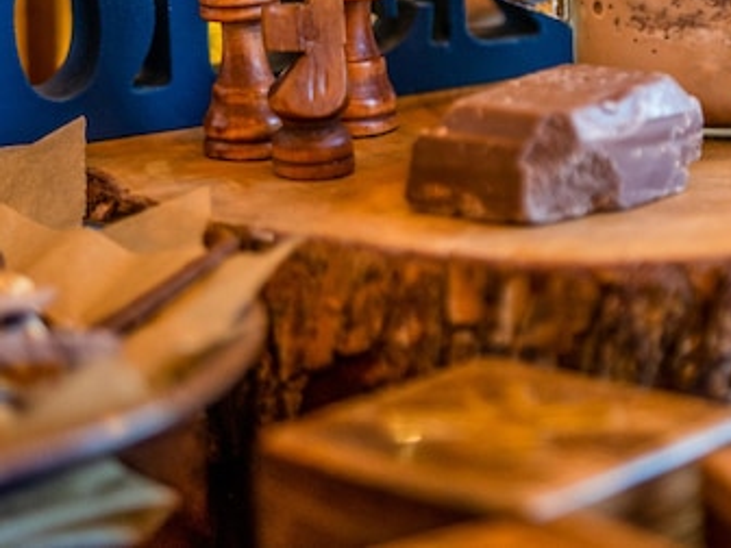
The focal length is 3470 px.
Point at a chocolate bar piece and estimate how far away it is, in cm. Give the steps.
Location: (558, 146)
Endpoints: (410, 172), (701, 120)
Size in the image = √((701 − 410)² + (172 − 120)²) = 296 px
True size ≈ 6.1 cm
Depth = focal length × true size / size in the image = 3470 × 6.1 / 296 = 71.5 cm
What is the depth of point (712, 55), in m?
0.750
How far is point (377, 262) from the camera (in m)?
0.695
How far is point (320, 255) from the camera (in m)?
0.700
